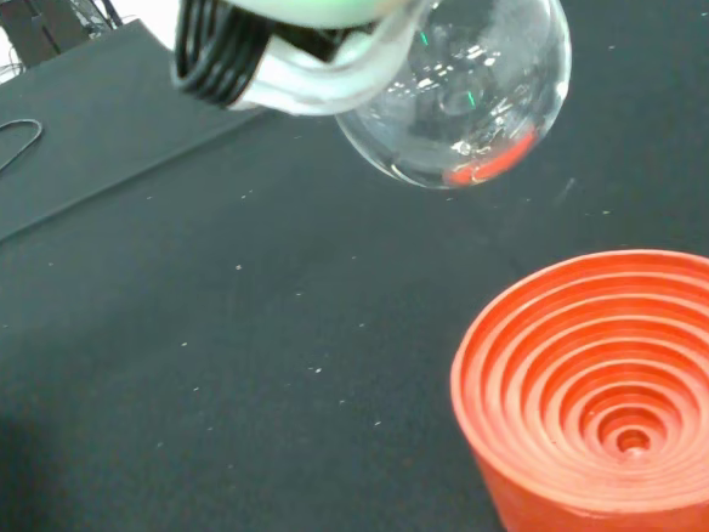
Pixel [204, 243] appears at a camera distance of 42.6cm.
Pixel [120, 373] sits 36.4cm from the camera.
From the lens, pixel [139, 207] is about 48.2cm away.
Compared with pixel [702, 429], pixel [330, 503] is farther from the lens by 5.7cm.
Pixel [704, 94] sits 37.9cm from the camera.
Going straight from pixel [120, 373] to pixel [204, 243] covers 9.5cm.
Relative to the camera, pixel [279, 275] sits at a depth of 38.1cm.
